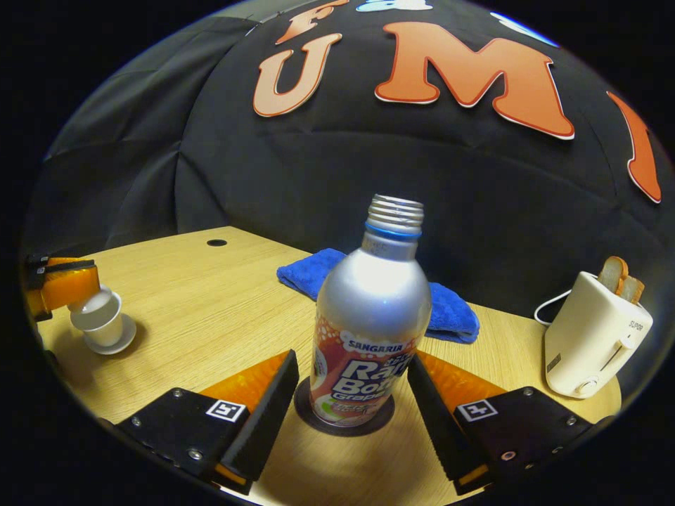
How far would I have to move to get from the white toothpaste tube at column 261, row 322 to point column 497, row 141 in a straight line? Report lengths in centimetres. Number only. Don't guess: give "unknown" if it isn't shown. unknown
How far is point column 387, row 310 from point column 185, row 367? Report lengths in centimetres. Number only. 27.4
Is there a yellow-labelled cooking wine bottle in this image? Nope
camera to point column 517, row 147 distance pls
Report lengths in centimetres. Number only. 25.1
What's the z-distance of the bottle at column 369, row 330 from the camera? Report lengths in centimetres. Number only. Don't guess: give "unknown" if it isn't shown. 8.9
